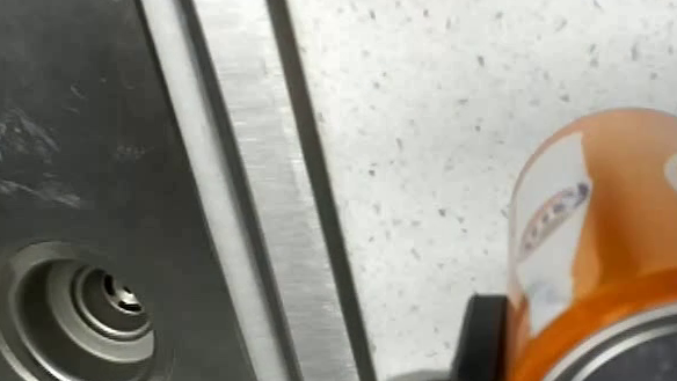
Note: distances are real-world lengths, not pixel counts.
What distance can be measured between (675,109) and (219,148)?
6.06 inches

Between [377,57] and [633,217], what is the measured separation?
150 millimetres

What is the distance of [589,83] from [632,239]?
13.6 cm

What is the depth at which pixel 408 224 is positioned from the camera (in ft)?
0.96

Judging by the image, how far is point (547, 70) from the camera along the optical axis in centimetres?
25.9

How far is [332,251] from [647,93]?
12.2 cm

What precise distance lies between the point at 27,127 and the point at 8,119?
1.0cm

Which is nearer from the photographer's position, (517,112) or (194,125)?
(517,112)

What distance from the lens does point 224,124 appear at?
30.2 cm

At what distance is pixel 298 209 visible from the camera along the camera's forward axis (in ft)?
0.99

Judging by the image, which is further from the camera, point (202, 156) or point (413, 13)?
point (202, 156)

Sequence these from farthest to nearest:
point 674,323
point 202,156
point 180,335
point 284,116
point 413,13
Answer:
point 180,335
point 202,156
point 284,116
point 413,13
point 674,323

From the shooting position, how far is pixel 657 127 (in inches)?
7.00

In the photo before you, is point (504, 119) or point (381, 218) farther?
point (381, 218)

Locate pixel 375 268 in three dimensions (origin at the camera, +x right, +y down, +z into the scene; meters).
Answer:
(0.013, 0.028, 0.305)

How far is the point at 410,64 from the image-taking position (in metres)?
0.27

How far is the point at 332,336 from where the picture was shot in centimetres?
31.6

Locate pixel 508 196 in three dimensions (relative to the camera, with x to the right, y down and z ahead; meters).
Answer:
(0.057, 0.002, 0.279)

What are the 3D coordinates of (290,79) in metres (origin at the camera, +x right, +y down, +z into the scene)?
(-0.015, -0.036, 0.285)

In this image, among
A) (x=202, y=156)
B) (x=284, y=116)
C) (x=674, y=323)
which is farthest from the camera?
(x=202, y=156)

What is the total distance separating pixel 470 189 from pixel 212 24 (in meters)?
0.10

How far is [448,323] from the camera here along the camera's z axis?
0.995 ft

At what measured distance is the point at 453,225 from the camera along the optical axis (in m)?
0.29
